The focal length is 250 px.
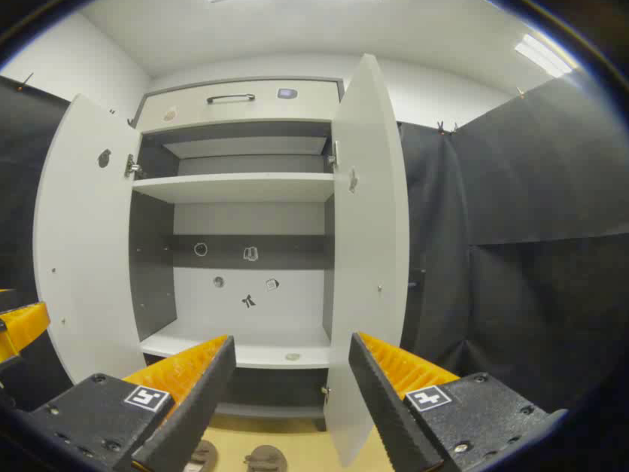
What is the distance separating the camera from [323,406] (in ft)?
1.634

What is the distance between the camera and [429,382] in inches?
3.28

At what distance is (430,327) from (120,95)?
6.847 ft

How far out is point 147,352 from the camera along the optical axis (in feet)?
1.354

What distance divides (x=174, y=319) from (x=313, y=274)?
49.7 centimetres

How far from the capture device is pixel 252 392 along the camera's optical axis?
0.546 meters

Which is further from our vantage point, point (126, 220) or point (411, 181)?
point (411, 181)

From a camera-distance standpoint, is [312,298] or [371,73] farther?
[312,298]

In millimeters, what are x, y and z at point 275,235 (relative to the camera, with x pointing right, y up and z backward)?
(-121, 3, -747)

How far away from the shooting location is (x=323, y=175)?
1.599ft

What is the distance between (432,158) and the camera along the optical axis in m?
1.110

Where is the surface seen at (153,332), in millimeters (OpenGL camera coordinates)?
(-438, -302, -503)

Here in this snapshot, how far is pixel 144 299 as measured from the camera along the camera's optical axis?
1.596ft

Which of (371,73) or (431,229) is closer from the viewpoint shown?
(371,73)

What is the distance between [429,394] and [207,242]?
757 millimetres

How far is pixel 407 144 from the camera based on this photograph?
3.637 ft

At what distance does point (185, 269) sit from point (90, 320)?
1.435 feet

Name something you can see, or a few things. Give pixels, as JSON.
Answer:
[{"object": "wood floor", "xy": [325, 456]}]
